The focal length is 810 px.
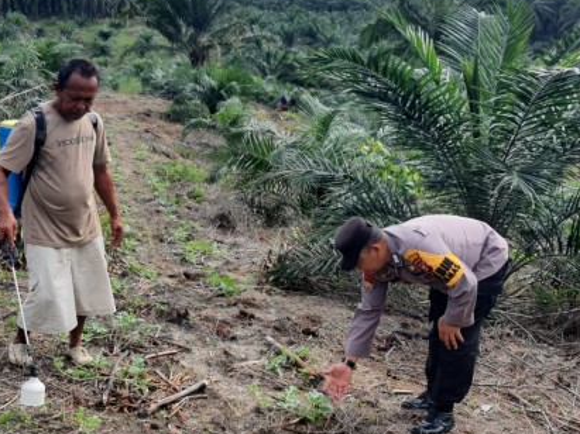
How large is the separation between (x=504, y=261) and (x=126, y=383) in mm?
2121

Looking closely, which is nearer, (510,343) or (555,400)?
(555,400)

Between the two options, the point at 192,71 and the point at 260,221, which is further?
the point at 192,71

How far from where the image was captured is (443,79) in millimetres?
7100

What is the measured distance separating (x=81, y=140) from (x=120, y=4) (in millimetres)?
55547

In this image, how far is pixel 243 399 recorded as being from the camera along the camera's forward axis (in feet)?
15.1

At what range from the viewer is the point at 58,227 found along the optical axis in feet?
13.8

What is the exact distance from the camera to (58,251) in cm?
424

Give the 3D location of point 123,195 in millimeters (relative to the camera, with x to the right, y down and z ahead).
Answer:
(-2168, -284, 10435)

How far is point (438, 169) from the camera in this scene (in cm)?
685

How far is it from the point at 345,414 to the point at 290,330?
4.72 feet

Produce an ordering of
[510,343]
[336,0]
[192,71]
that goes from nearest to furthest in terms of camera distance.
[510,343] < [192,71] < [336,0]

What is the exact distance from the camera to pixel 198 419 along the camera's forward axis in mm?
4247

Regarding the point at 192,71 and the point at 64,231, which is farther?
the point at 192,71

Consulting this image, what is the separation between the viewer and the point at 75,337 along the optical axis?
4584 mm

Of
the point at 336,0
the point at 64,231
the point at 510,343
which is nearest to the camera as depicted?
the point at 64,231

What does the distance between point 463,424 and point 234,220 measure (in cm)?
529

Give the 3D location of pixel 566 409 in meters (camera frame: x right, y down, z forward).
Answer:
(1.69, 1.18, 5.14)

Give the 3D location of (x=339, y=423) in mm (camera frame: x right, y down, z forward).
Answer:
(261, 1109, 4413)

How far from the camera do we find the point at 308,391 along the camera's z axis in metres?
4.87

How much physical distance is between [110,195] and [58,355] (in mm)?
1003

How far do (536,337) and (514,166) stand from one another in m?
1.35

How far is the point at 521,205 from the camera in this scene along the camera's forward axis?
263 inches
